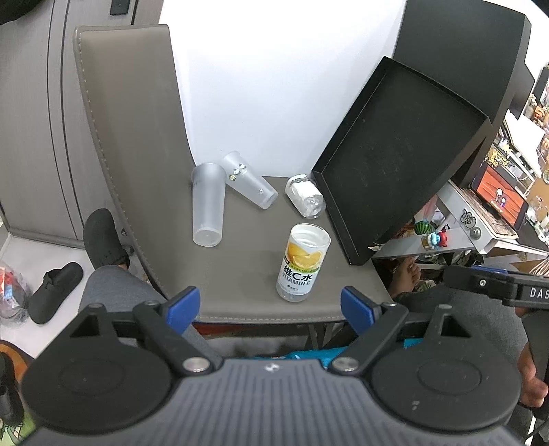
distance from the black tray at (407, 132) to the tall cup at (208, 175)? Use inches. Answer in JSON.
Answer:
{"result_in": 18.6}
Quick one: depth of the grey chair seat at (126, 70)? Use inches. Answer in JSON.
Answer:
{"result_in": 9.2}
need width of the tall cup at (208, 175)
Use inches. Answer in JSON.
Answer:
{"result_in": 2.7}
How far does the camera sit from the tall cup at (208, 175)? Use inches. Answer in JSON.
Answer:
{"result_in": 22.4}
